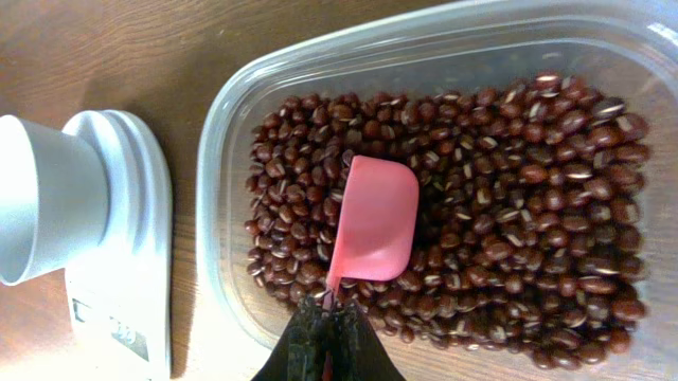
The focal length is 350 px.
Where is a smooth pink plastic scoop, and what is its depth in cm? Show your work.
Pixel: (375, 234)
Edge pixels: (366, 278), (389, 161)
Size in the image = sqrt((389 - 366)**2 + (278 - 161)**2) = 119 px
Real size ~ 4.1 cm
Depth = focal length * real size / size in the image = 350 * 4.1 / 119 = 12.1 cm
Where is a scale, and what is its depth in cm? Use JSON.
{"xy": [119, 275], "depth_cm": 27.7}
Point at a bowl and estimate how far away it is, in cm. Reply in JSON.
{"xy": [410, 52], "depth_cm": 10.7}
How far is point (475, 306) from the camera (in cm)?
11.7
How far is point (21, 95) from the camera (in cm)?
47.5
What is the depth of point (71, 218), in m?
0.231
